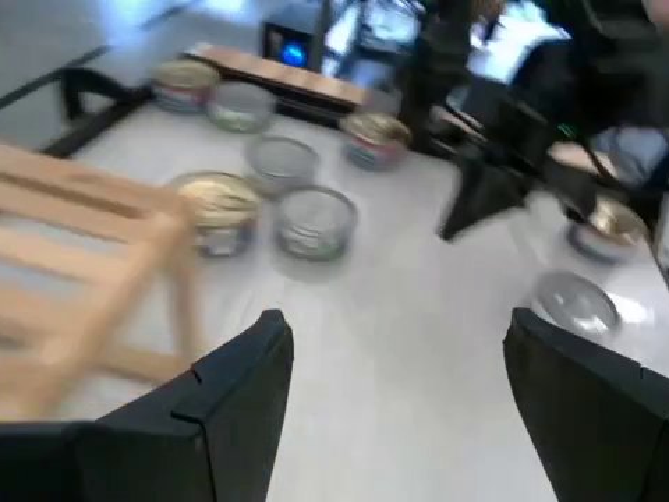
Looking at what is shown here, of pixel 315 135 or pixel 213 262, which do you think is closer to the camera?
pixel 213 262

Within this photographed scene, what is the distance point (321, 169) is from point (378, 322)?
0.816 ft

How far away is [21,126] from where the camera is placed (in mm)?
1741

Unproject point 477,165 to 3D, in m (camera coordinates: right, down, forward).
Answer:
(0.126, -0.075, 0.391)

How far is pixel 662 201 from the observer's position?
1.964 ft

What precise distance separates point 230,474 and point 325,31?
7.242ft

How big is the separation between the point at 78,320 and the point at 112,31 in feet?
10.723

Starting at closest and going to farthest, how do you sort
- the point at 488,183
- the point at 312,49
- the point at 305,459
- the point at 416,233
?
the point at 305,459 < the point at 488,183 < the point at 416,233 < the point at 312,49

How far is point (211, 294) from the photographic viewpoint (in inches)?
16.18

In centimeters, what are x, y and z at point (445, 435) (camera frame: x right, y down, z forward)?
(8.6, 14.3, 34.5)

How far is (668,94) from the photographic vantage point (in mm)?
305

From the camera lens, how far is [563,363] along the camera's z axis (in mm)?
77

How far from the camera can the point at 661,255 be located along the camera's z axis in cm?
56.0

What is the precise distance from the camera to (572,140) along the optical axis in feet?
1.235

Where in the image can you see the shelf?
(31,265)

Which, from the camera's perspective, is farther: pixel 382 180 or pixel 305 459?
pixel 382 180

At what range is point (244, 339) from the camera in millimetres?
88

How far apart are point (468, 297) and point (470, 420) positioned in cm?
13.8
